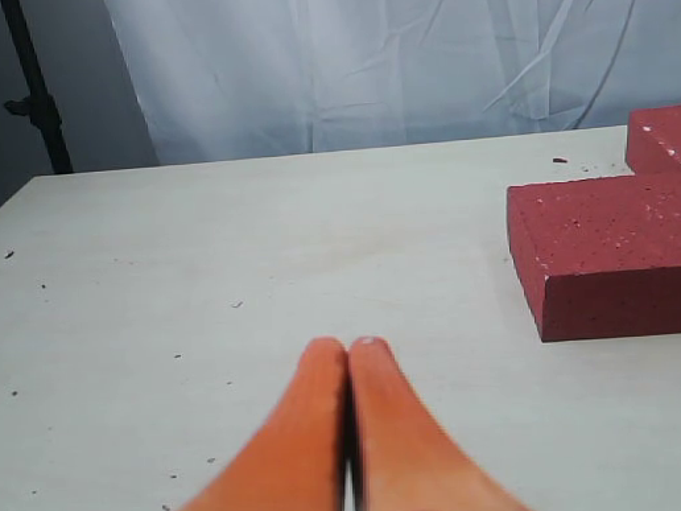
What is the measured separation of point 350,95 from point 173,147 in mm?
224

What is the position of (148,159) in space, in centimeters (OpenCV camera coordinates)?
(-23.9, -12.0, 80.3)

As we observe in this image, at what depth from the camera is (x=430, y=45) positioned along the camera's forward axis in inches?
27.16

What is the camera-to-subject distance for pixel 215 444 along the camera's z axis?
36.8 cm

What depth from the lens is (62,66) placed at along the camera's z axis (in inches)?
29.53

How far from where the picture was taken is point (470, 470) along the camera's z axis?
0.077 metres

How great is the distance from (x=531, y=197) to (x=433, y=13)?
11.99 inches

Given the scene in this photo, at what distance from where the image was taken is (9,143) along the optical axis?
809mm

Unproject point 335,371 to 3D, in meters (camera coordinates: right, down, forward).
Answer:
(-0.001, 0.018, 0.102)

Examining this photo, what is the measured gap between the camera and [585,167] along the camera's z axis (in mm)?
595

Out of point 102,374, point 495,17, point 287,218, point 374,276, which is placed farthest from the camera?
point 495,17

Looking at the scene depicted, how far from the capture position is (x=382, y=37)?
27.08 inches

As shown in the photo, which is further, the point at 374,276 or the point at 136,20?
the point at 136,20

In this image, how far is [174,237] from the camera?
0.574 m

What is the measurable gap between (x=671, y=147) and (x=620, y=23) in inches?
9.13

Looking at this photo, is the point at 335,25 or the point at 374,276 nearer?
the point at 374,276

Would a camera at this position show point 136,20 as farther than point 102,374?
Yes

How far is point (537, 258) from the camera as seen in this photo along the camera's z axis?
39.7 cm

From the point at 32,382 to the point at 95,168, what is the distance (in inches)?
17.41

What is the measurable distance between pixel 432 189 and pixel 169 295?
0.825 ft

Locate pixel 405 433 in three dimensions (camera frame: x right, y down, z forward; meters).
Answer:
(0.008, 0.023, 0.085)

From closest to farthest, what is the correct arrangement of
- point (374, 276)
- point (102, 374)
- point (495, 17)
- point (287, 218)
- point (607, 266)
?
point (607, 266) → point (102, 374) → point (374, 276) → point (287, 218) → point (495, 17)

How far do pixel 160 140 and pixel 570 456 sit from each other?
598 mm
